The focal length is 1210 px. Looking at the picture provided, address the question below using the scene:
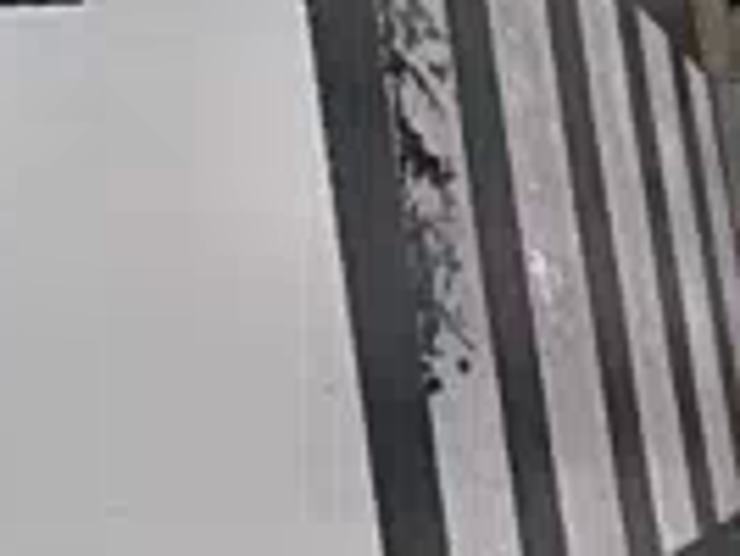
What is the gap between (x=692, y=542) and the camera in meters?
4.43

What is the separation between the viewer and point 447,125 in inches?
116.67

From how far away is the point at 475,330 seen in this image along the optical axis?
2881mm

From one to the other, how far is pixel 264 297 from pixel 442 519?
1.97m

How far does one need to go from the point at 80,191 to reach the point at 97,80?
56 millimetres

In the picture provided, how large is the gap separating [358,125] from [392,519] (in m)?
0.81

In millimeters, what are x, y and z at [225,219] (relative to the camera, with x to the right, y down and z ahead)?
(-71, -29, 624)

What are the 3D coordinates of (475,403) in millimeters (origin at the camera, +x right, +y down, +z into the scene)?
(251, 292, 2804)

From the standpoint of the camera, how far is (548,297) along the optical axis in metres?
3.41

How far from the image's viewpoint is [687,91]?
5823mm

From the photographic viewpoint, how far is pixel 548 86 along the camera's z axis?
3.76m

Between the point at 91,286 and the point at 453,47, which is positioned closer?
the point at 91,286

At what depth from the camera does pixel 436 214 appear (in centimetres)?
279.5

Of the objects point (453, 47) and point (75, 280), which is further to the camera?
point (453, 47)

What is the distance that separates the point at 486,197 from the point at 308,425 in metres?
2.50

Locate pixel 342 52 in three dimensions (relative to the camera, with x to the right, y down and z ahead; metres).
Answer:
(-0.050, -0.462, 2.508)

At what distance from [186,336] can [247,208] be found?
0.09 meters

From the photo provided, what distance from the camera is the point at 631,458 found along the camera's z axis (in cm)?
385.4

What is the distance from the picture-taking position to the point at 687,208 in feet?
17.51

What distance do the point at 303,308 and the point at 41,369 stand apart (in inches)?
8.08
